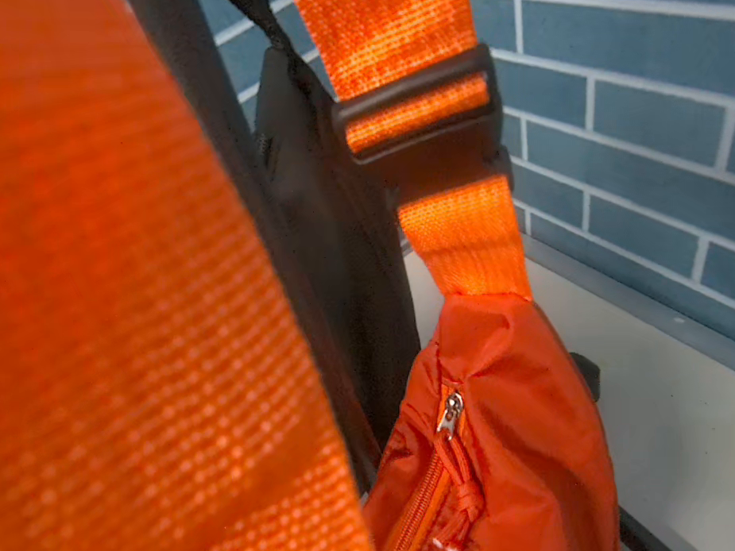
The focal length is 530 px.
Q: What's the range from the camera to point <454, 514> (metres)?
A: 0.228m
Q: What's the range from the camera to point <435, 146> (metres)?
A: 0.164m
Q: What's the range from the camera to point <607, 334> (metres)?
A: 0.394m
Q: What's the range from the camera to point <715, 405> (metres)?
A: 0.338m
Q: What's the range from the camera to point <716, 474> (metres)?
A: 0.307m
